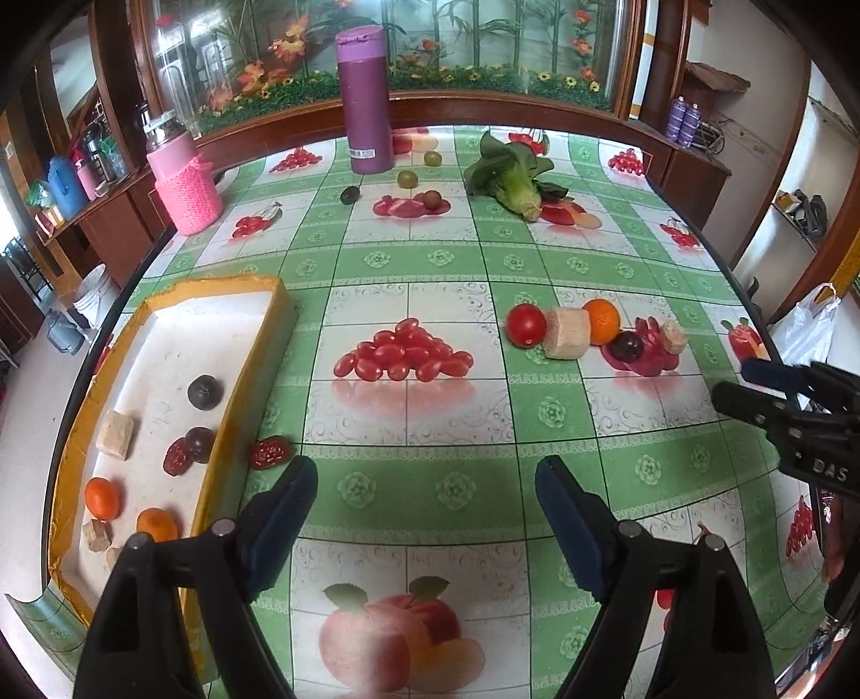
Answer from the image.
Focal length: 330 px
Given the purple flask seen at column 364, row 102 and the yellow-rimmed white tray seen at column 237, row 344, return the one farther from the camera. The purple flask.
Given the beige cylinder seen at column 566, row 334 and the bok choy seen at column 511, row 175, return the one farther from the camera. The bok choy.
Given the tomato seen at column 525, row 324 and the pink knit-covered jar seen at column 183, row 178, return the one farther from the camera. The pink knit-covered jar.
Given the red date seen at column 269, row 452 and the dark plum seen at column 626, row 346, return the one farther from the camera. The dark plum.
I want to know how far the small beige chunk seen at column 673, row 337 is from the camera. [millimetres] 223 mm.
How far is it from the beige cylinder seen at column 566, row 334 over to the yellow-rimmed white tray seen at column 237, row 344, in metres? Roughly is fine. 0.25 m.
